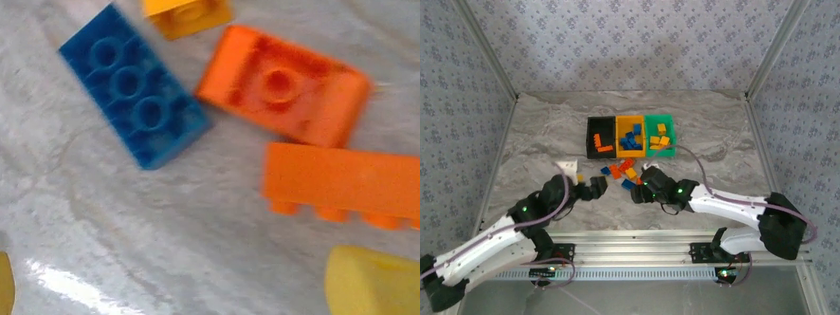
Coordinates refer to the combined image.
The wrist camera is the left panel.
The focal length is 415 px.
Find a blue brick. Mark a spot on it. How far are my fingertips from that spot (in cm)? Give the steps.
Where the fingertips would meet: pixel (168, 268), depth ≈ 9.3 cm
Blue brick: pixel (133, 86), depth ≈ 17.0 cm
Forward = object depth − fingertip depth = 17.0 − 9.3 = 7.7 cm
Right of the fingertips ≈ -1.4 cm
Down from the fingertips ≈ -4.6 cm
Total distance = √(forward² + right² + down²) = √(7.7² + (-1.4)² + (-4.6)²) = 9.1 cm
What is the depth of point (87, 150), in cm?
18.9
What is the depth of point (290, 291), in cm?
15.9
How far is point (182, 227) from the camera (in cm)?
17.3
